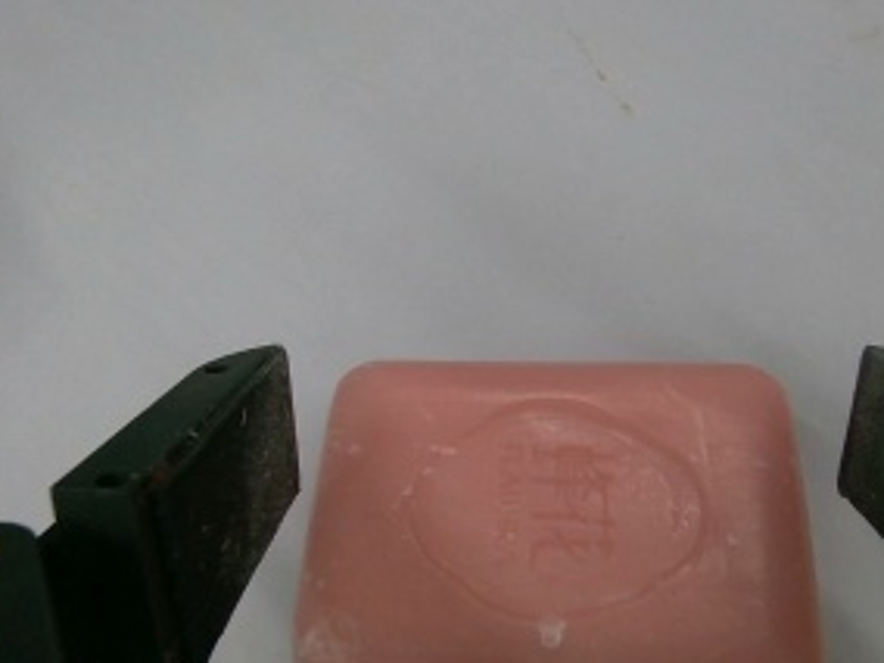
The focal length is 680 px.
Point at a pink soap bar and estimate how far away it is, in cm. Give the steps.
Pixel: (561, 546)
Opposite edges: (310, 534), (808, 539)
Span in the image = √((808 - 310)² + (539 - 534)²) = 498 px
True span ≈ 7.5 cm
Distance = focal length · true span / span in the image = 680 · 7.5 / 498 = 10.2 cm
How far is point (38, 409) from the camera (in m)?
0.149
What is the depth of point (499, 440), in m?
0.107
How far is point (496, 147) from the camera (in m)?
0.173
